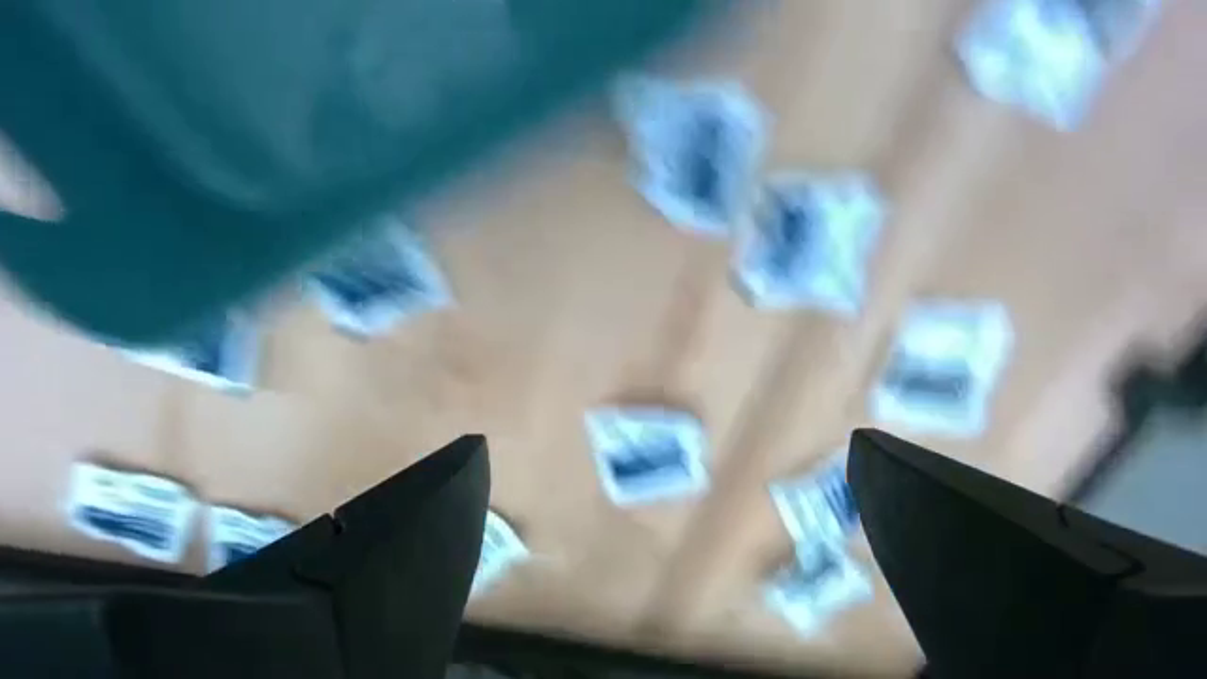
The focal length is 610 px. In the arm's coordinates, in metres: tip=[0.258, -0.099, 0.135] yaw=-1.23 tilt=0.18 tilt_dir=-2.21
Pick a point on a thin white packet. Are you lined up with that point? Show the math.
Thin white packet: at (132, 508)
Spot straight below the gripper: (599, 223)
Gap right in the image ~ -0.214 m
Gap up in the image ~ -0.126 m
Image right, in the arm's axes = (cos(yaw), sin(yaw)) = (cos(-1.23), sin(-1.23)) = (0.334, -0.942)
Image up, in the arm's axes = (-sin(yaw), cos(yaw)) = (0.942, 0.334)
Move = gap right * image right + gap up * image up = -0.214 * (0.334, -0.942) + (-0.126) * (0.942, 0.334) = (-0.190, 0.160) m
New position = tip + move = (0.258, -0.099) + (-0.190, 0.160) = (0.068, 0.061) m
Distance to move = sqrt((-0.190)**2 + 0.160**2) = 0.248 m
Lined up (within 0.02 m)? 0.248 >= 0.02, so no
